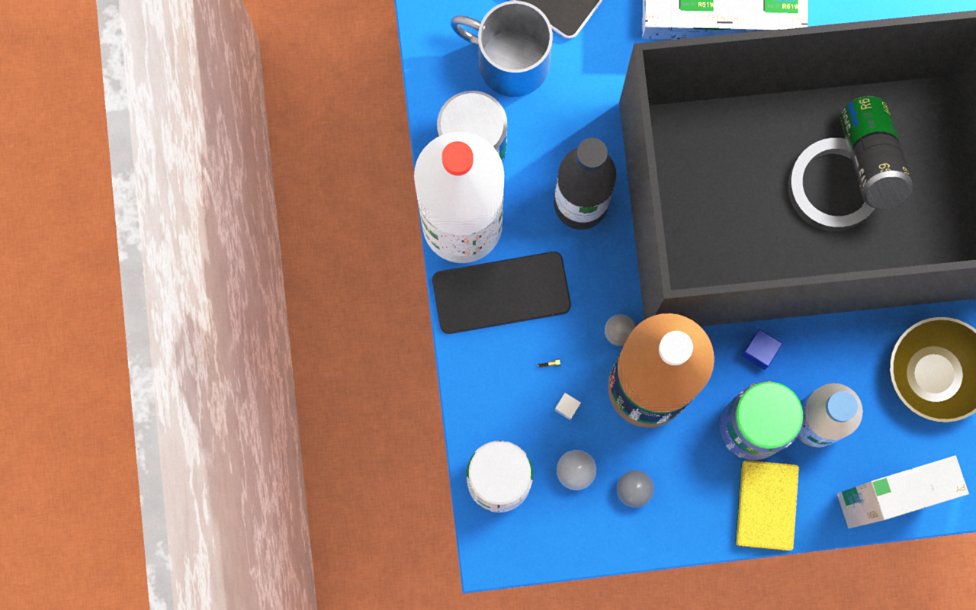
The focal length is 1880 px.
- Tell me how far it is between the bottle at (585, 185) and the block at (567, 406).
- Approximately 0.26 m
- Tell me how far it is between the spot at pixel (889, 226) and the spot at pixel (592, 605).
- Approximately 1.06 m
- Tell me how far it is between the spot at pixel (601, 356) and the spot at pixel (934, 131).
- Approximately 0.45 m
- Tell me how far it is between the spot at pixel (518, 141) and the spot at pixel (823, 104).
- Approximately 0.34 m
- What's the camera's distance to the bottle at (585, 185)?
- Approximately 1.91 m
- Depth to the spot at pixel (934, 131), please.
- Approximately 2.09 m
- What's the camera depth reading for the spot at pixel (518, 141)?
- Approximately 2.09 m
